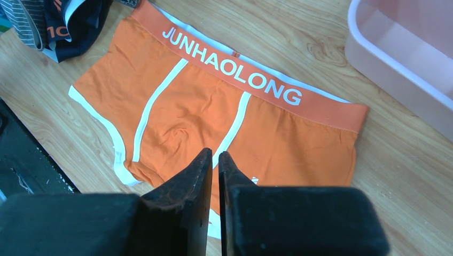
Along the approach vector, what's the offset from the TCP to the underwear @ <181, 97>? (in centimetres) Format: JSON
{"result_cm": 13}
